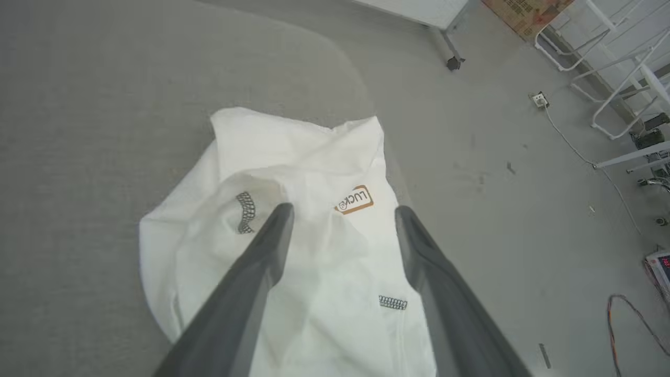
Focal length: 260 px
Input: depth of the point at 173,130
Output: ~19.3 cm
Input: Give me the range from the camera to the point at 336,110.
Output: ~29.0 cm
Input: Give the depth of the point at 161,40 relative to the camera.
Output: ~22.6 cm
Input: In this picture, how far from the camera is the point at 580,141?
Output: ~147.9 cm
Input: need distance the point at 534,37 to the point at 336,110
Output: ~229.0 cm
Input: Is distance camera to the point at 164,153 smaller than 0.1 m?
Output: no
